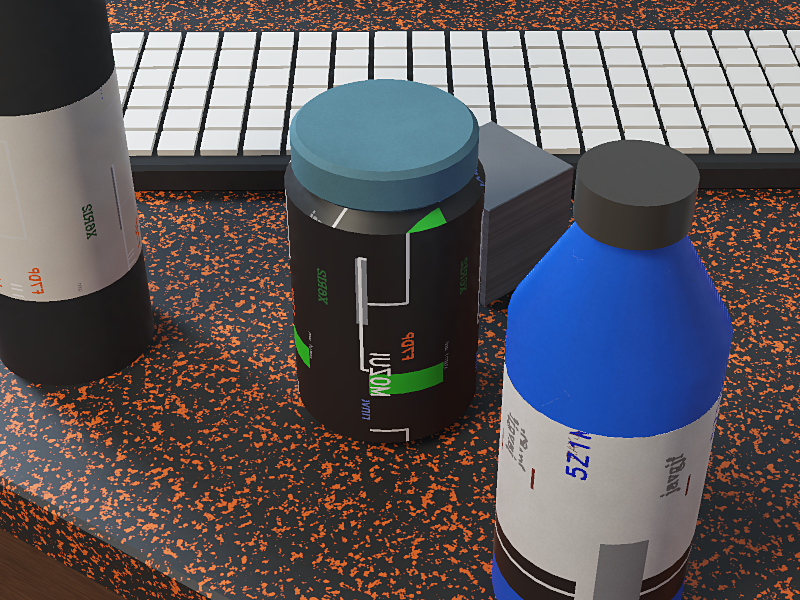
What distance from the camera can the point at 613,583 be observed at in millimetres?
383

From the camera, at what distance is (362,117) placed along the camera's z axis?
42.8cm

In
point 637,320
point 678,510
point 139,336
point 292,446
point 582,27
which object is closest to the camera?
point 637,320

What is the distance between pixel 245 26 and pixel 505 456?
407 mm

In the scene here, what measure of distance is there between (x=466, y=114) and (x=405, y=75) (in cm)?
22.5

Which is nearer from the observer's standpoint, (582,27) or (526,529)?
(526,529)

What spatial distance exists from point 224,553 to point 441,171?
0.142 meters

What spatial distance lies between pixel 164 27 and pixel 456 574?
40.2 cm

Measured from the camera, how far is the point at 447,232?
1.378 feet

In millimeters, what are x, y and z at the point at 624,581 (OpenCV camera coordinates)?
(64, 80, 383)

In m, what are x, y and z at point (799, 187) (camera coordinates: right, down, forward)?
(0.177, -0.050, 0.598)

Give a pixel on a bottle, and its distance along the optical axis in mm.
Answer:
(610, 390), 338 mm

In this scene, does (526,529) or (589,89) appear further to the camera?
(589,89)

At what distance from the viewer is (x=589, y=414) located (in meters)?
0.345

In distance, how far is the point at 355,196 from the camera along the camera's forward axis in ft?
1.339

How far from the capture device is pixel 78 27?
1.392 ft

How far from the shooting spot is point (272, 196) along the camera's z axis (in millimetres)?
597

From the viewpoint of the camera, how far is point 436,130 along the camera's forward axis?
422 mm
